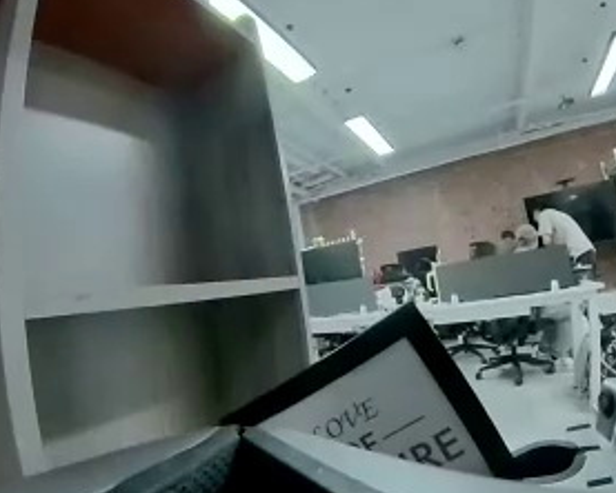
At what distance from the camera does point (247, 58) appear? Round it. Reply in plain English.
Roughly 0.3 m from the viewpoint.
If I'm looking through this camera, how far away is point (523, 154)? Round it. Reply in plain English.
Roughly 4.5 m from the viewpoint.
Are the camera and point (328, 214) less than 10 m apart? Write 1 for yes and 0 for no.
1
which is deeper point (532, 123) or point (185, 467)
Reply in plain English.
I think point (532, 123).
what depth is point (501, 371) at
Round it. Reply in plain English.
It's roughly 2.8 m from the lens.
